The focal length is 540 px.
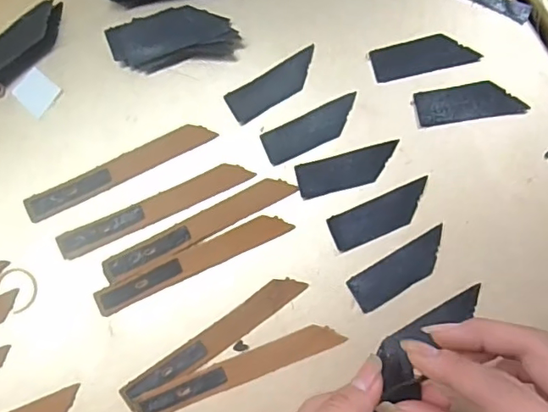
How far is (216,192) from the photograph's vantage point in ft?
1.144

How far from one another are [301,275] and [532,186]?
0.499 ft

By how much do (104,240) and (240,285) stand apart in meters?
0.091

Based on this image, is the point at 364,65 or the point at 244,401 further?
the point at 364,65

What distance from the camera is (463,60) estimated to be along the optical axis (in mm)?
347

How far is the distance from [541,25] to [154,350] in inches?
12.58

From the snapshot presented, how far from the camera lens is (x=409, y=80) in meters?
0.349

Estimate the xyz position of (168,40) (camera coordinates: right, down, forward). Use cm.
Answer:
(-6.8, -10.7, 36.1)

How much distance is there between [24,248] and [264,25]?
213 millimetres

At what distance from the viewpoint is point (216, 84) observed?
363mm

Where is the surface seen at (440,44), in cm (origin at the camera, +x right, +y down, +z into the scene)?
(10.8, -10.4, 35.1)

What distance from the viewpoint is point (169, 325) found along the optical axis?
0.335 m

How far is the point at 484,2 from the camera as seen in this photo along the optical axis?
351 mm

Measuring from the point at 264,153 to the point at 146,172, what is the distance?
78mm

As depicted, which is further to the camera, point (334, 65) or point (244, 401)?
point (334, 65)

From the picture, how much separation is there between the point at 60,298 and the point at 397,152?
23.1 cm

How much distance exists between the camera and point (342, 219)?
336 mm

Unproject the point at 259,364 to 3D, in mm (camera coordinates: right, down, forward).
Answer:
(-9, 96, 325)

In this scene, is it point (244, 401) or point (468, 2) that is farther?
point (468, 2)

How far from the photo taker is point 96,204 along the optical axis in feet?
1.164

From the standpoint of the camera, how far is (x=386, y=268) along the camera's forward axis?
0.327 metres
